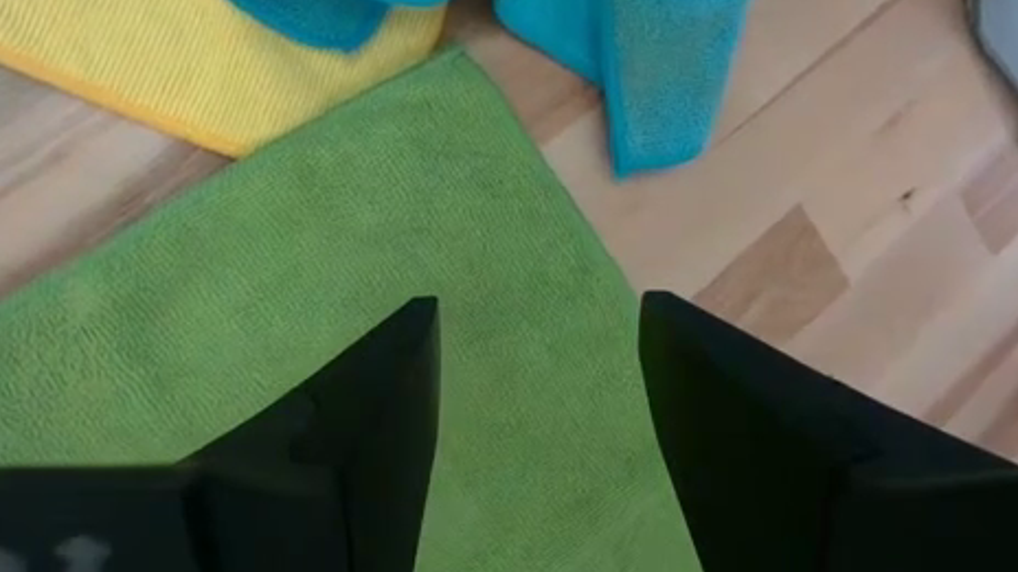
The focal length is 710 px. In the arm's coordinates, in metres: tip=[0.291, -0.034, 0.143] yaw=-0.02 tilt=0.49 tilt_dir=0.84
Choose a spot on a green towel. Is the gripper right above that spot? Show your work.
Green towel: at (404, 202)
Spot straight below the gripper: (365, 263)
Gap right in the image ≈ 0.014 m
Gap up in the image ≈ 0.021 m
Image right, in the arm's axes = (cos(yaw), sin(yaw)) = (cos(-0.02), sin(-0.02)) = (1.000, -0.020)
Image up, in the arm's axes = (-sin(yaw), cos(yaw)) = (0.020, 1.000)
Move = gap right × image right + gap up × image up = 0.014 × (1.000, -0.020) + 0.021 × (0.020, 1.000) = (0.014, 0.021) m
Goal = tip + move = (0.291, -0.034) + (0.014, 0.021) = (0.305, -0.013) m
Length of the move = √(0.014² + 0.021²) = 0.025 m
Lined up (within 0.02 m)? 0.025 ≥ 0.02, so no
